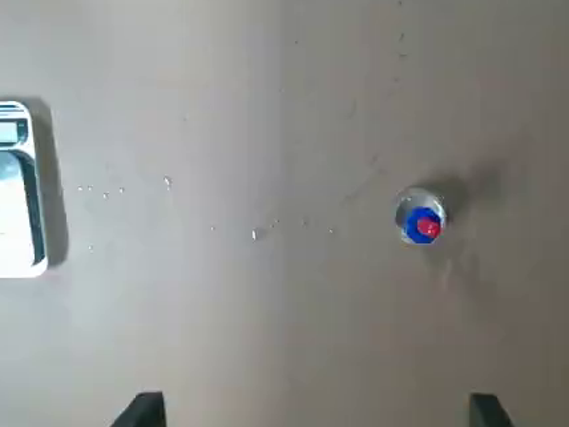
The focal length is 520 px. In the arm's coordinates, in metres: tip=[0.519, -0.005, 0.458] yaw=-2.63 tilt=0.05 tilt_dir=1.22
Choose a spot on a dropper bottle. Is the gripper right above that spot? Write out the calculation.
Dropper bottle: pixel (422, 221)
Spot straight below the gripper: (359, 208)
Gap right in the picture ≈ 0.064 m
Gap up in the picture ≈ 0.001 m
Picture right, in the arm's axes = (cos(yaw), sin(yaw)) = (cos(-2.63), sin(-2.63)) = (-0.872, -0.490)
Picture up, in the arm's axes = (-sin(yaw), cos(yaw)) = (0.490, -0.872)
Move = gap right · picture right + gap up · picture up = 0.064 · (-0.872, -0.490) + 0.001 · (0.490, -0.872) = (-0.055, -0.032) m
Goal = tip + move = (0.519, -0.005) + (-0.055, -0.032) = (0.464, -0.037) m
Length of the move = √((-0.055)² + (-0.032)²) = 0.064 m
Lined up (within 0.02 m)? 0.064 ≥ 0.02, so no
